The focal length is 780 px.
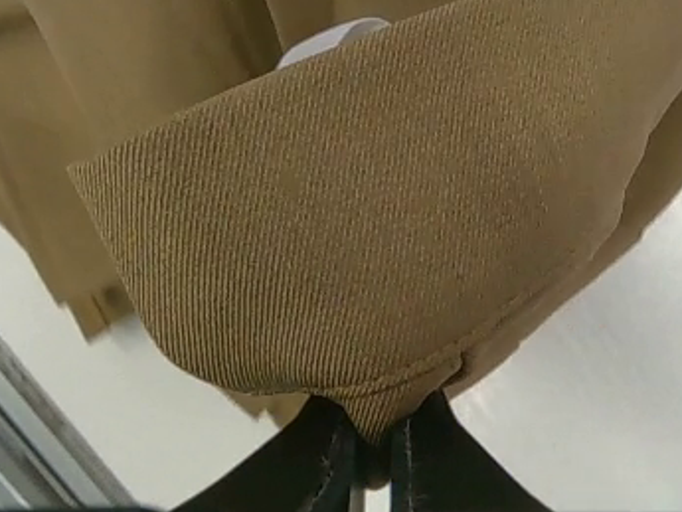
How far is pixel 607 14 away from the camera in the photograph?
0.352ft

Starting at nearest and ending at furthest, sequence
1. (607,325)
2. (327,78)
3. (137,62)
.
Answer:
(327,78) < (137,62) < (607,325)

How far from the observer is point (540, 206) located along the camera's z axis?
0.106 m

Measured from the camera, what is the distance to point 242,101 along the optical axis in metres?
0.103

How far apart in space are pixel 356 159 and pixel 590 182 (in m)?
0.034

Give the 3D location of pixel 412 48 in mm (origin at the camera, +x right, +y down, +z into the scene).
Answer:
(10, -27, 103)

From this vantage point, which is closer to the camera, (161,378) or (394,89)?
(394,89)

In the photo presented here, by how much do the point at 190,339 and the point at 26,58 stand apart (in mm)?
185

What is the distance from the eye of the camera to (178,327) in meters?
0.108

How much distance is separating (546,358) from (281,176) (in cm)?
18.3

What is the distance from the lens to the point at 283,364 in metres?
0.108

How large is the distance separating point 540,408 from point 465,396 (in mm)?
26

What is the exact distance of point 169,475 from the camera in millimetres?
306

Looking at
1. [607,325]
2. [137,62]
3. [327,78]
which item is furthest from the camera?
[607,325]

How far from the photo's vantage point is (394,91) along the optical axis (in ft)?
0.339

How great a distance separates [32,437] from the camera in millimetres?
316

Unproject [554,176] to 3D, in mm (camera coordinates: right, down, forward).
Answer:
(30, -11, 106)

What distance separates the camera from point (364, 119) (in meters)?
0.104

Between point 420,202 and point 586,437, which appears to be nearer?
point 420,202

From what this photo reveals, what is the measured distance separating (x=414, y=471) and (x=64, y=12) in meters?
0.148

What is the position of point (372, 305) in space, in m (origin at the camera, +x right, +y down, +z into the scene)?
(0.004, 0.007, 0.105)

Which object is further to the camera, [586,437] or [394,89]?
[586,437]

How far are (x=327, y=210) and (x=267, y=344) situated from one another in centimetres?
2.0
